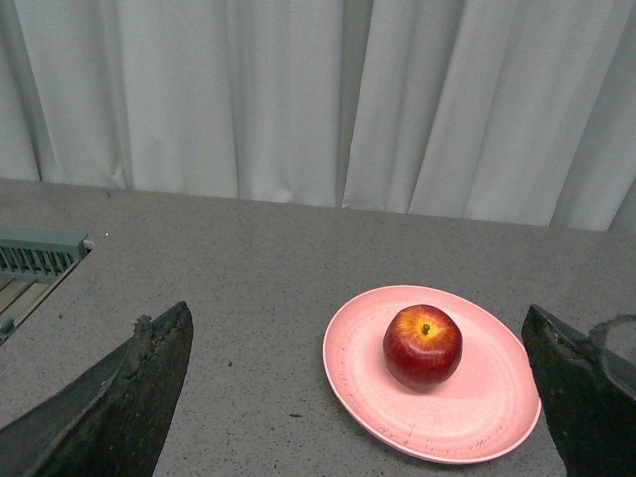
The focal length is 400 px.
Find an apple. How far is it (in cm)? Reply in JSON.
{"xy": [422, 344], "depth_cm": 37.8}
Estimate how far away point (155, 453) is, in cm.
8.3
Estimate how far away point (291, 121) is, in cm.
66.2
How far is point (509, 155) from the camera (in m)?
0.671
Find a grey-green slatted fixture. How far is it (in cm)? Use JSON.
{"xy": [35, 253], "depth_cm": 60.6}
